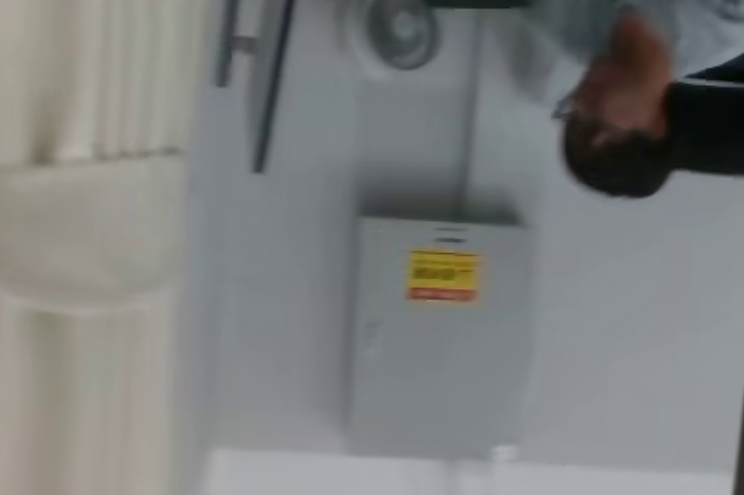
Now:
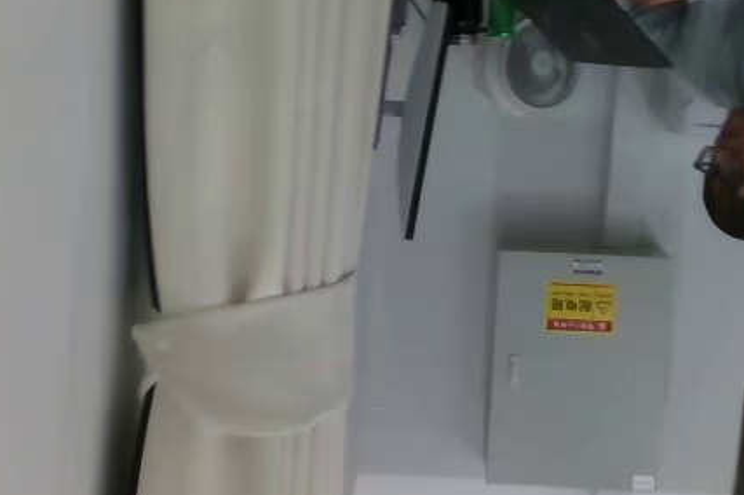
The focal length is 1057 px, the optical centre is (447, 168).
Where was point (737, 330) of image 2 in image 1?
[595, 298]
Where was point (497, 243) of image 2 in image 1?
[358, 210]
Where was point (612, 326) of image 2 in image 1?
[474, 295]
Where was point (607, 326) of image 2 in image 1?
[469, 295]
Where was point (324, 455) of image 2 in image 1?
[142, 341]
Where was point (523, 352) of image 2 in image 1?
[384, 323]
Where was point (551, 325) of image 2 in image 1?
[412, 294]
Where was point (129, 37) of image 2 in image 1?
out of view
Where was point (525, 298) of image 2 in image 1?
[386, 268]
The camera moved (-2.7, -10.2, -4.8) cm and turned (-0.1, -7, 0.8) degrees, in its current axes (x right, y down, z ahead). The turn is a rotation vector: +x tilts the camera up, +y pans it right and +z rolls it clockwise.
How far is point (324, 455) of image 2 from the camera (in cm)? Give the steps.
Same point in image 1: (142, 341)
Lens distortion: small
Corrected for the turn = (142, 341) rotated by (0.1, 7, -0.8) degrees = (280, 338)
Parallax in y = 338 - 455 = -117 px
Pixels from centre = 338 - 168 = 170 px
Depth = (focal length * move down - pixels from centre * move ahead) / parallax = (1057 * (-10.2) - 170 * (-4.8)) / (-117) = (-10781.4 - (-816)) / (-117) = -9965.4 / (-117) = 85.2 cm
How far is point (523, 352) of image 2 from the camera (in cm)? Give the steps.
Same point in image 1: (384, 323)
Lens distortion: small
Corrected for the turn = (384, 323) rotated by (0.1, 7, -0.8) degrees = (515, 321)
Parallax in y = 321 - 352 = -31 px
Pixels from centre = 321 - 168 = 153 px
Depth = (focal length * move down - pixels from centre * move ahead) / parallax = (1057 * (-10.2) - 153 * (-4.8)) / (-31) = (-10781.4 - (-734.4)) / (-31) = -10047 / (-31) = 324.1 cm
